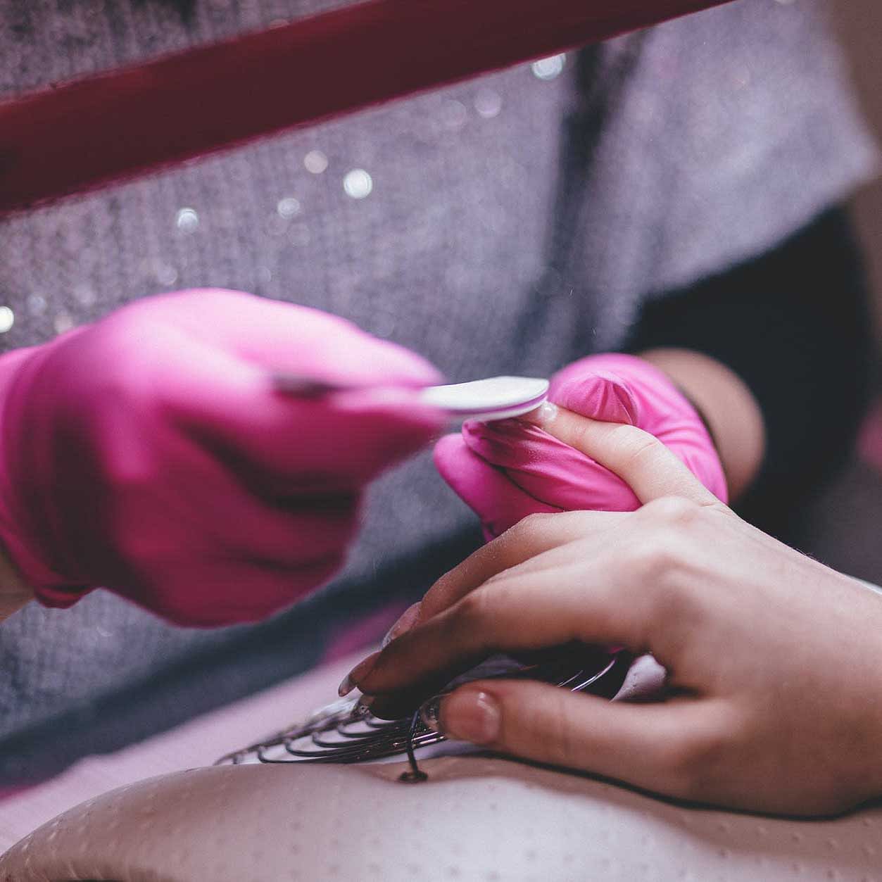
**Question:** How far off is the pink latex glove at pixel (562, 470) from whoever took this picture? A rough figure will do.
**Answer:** Measured from the camera, the pink latex glove at pixel (562, 470) is 14 inches away.

